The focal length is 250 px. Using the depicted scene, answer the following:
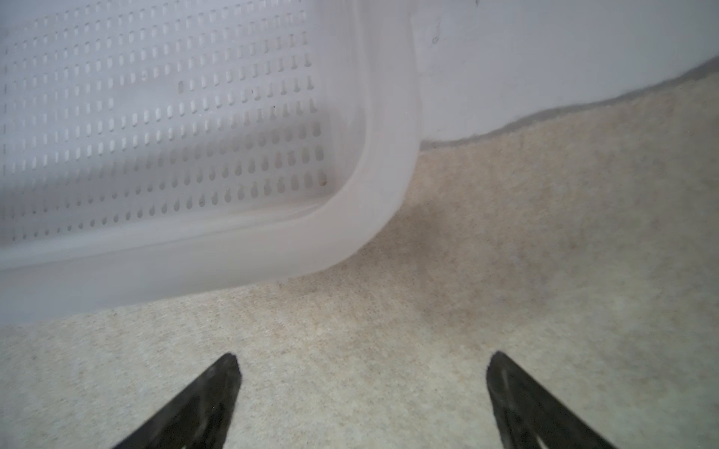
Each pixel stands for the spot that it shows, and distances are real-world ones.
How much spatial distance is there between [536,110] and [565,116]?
0.058 ft

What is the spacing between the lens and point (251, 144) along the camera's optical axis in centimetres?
17.9

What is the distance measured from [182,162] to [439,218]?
184 millimetres

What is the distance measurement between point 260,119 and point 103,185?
12.7cm

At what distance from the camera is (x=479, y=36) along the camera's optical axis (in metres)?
0.17

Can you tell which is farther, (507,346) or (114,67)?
(114,67)

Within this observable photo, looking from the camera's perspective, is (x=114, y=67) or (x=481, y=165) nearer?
(x=481, y=165)

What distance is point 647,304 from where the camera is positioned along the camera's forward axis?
0.15 meters

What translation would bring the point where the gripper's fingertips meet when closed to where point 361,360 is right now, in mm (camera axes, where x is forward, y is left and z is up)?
(63, -2, -30)

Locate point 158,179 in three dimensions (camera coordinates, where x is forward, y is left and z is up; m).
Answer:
(0.183, 0.145, 0.030)

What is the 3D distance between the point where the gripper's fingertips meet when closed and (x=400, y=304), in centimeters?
7.0

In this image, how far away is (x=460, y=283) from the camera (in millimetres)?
158

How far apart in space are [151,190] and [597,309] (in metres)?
0.30

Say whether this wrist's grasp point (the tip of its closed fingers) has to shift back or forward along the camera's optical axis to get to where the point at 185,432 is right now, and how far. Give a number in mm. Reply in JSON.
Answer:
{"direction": "back", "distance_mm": 24}

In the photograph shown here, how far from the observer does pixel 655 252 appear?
0.15 m

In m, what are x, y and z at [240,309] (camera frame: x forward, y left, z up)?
(0.168, 0.078, -0.054)

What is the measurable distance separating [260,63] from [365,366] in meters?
0.21

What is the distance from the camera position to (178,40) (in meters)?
0.19

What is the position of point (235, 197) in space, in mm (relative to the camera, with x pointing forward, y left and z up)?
(176, 85, 17)

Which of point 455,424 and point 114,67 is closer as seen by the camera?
point 455,424

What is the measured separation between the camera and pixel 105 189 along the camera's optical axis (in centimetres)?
18.6

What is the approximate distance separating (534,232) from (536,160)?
4.3 cm

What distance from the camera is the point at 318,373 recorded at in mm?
160

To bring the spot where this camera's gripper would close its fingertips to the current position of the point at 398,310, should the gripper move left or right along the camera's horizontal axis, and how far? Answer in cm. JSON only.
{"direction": "right", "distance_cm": 2.5}

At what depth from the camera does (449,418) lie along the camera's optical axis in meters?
0.15
